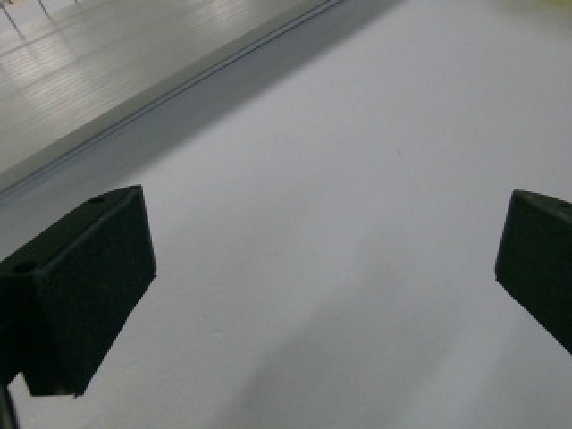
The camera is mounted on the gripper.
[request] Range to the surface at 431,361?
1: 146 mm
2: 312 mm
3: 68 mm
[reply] 1
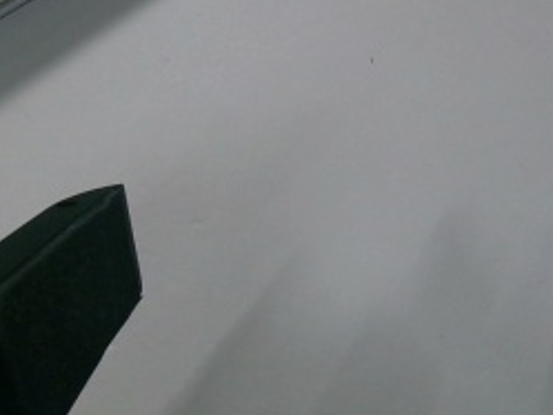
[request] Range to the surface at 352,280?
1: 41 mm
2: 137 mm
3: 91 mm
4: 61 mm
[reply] 2
